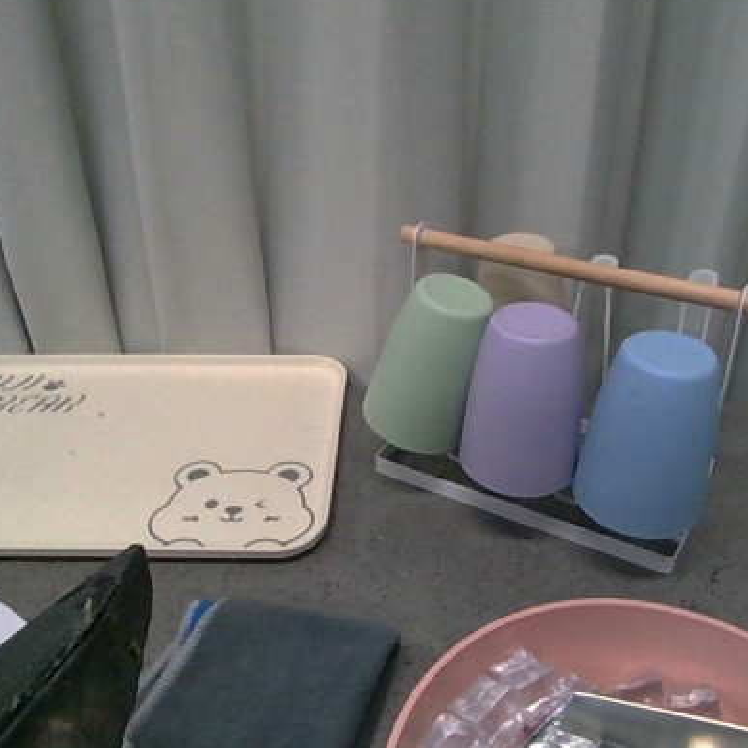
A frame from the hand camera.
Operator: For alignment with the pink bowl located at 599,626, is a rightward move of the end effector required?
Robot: Yes.
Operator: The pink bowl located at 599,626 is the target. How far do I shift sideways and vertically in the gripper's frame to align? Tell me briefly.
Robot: The gripper should go 8.8 centimeters right and 19.4 centimeters down.
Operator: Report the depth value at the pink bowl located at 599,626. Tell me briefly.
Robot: About 34.5 centimeters.
